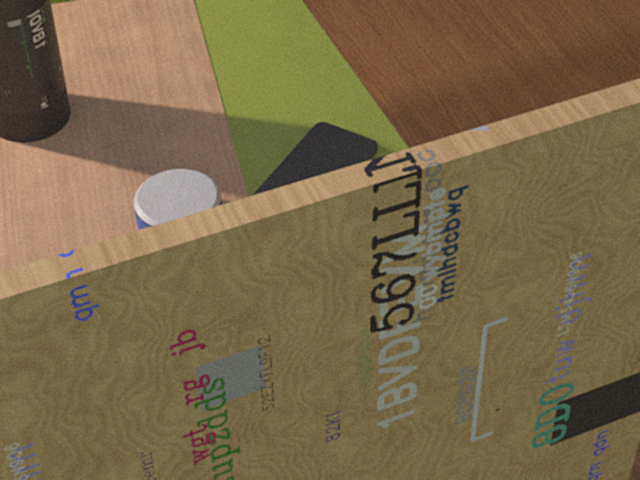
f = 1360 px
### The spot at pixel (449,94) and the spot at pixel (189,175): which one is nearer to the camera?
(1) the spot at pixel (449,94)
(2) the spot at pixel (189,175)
2

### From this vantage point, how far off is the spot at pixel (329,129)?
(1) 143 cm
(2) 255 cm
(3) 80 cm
1

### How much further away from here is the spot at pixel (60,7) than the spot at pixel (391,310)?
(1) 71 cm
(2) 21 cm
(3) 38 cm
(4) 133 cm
1

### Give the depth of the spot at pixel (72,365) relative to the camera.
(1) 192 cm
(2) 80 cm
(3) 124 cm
2

